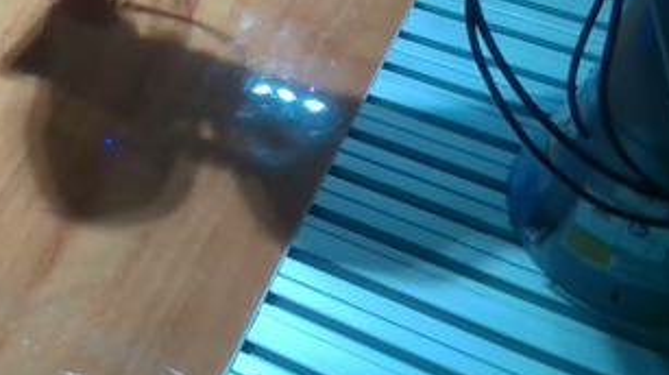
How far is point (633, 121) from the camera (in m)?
0.68
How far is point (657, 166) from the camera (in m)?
0.67
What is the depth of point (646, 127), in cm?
66.9
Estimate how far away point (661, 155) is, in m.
0.67
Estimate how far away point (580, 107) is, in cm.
71.9
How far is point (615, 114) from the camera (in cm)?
68.6
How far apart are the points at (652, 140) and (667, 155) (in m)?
0.01
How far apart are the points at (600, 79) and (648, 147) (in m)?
0.06
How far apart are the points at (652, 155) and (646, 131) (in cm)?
1.7
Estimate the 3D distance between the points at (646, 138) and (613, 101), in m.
0.03
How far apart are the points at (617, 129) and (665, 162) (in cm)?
3.7
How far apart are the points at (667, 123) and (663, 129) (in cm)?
0.5
